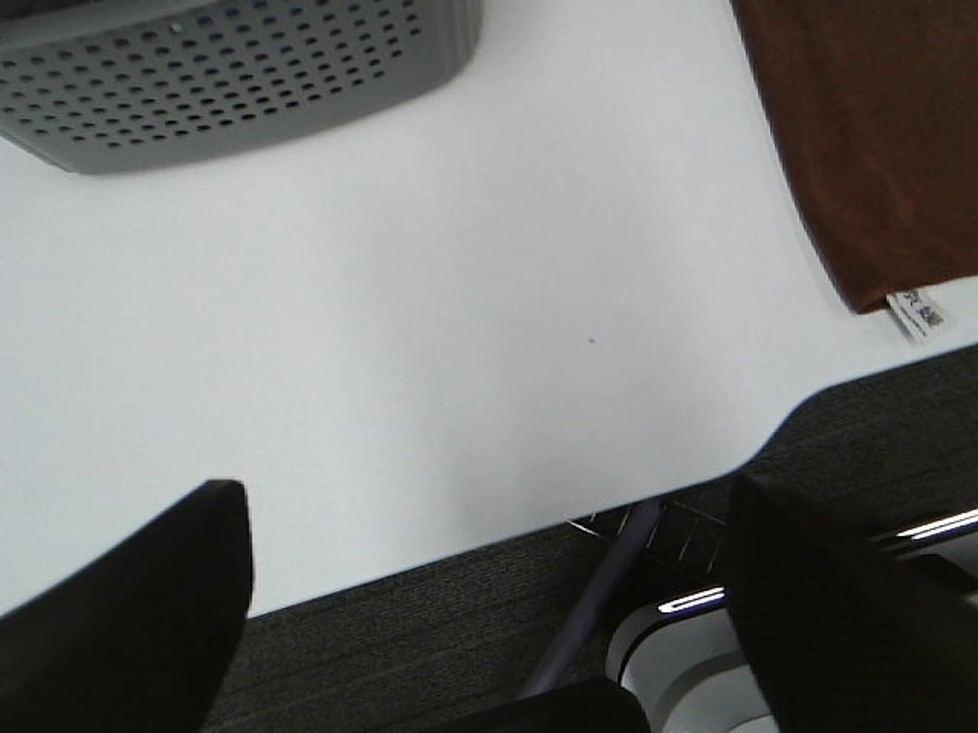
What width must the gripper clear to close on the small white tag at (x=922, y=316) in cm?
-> 2 cm.
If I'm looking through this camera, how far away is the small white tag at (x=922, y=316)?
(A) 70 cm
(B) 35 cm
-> B
